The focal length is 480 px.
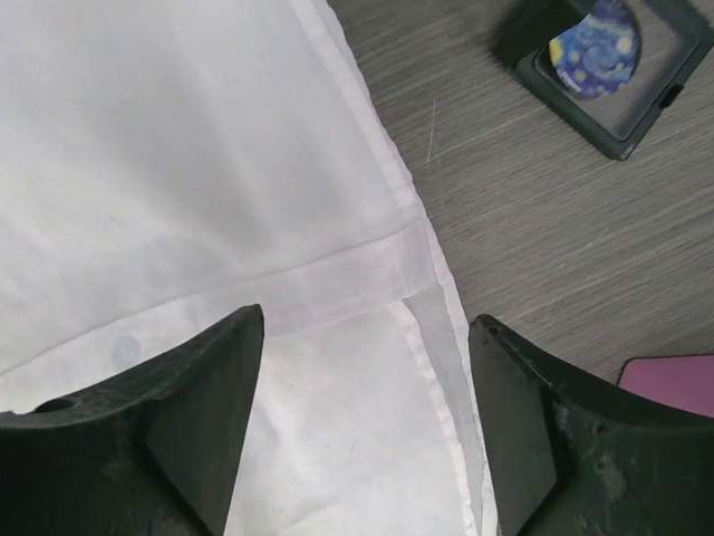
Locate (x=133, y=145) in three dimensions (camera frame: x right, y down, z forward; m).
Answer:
(-0.096, -0.053, 0.210)

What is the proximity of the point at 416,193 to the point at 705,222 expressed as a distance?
15.0 centimetres

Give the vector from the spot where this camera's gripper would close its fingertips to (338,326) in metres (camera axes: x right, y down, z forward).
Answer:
(-0.011, 0.011, 0.083)

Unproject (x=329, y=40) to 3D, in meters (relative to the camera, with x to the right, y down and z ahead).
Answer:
(-0.012, -0.097, 0.206)

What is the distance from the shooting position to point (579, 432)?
0.071 metres

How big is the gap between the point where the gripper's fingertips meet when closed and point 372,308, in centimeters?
8.3

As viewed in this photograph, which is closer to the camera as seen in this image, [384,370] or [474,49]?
[474,49]

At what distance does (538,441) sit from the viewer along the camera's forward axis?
0.089 m

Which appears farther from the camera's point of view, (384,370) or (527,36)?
(384,370)

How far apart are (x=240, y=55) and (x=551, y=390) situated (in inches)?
7.25

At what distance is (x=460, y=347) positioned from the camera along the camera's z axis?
240 mm

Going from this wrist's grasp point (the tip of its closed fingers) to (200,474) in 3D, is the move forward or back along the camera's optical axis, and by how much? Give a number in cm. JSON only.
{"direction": "back", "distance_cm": 4.9}

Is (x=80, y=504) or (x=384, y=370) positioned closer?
(x=80, y=504)

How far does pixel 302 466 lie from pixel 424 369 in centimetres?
8.1

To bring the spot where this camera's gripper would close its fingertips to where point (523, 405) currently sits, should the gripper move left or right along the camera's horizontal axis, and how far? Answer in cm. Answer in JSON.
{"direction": "right", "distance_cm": 3.2}

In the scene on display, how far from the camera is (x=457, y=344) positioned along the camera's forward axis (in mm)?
239

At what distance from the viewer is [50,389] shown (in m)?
0.231

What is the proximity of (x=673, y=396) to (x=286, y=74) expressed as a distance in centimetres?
22.9

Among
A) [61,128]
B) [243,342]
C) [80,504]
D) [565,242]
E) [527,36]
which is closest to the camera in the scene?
[80,504]

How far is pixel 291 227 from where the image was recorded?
22.2 cm

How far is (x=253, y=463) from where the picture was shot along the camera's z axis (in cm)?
24.5

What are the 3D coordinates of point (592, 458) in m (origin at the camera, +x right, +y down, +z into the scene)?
(0.034, 0.027, 0.067)

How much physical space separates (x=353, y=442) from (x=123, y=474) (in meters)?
0.190

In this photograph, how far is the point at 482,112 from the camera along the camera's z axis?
0.715ft

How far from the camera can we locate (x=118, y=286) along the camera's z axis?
0.223m

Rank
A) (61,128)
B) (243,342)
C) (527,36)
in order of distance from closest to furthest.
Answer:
(243,342) → (527,36) → (61,128)

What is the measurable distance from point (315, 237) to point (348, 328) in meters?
0.047
